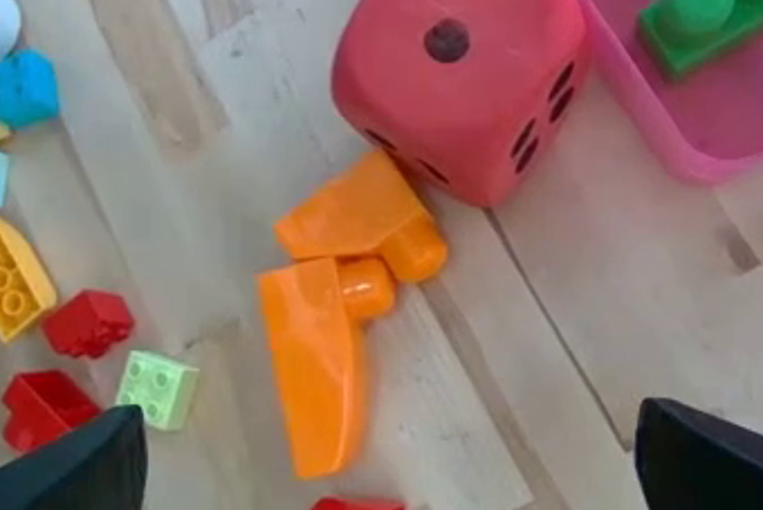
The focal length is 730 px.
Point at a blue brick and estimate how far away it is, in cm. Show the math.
Location: (21, 84)
Edges: (16, 53), (28, 124)
Span in pixels = sqrt((28 - 16)^2 + (124 - 53)^2) = 72 px
Physical span ≈ 3.8 cm
Depth = focal length * physical span / span in pixels = 730 * 3.8 / 72 = 38.5 cm
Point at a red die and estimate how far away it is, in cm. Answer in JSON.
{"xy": [461, 61], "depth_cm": 26.9}
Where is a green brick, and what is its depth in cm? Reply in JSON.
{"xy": [719, 7], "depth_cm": 28.2}
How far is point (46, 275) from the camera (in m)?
0.402
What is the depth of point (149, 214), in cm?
39.4
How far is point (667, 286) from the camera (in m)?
0.315
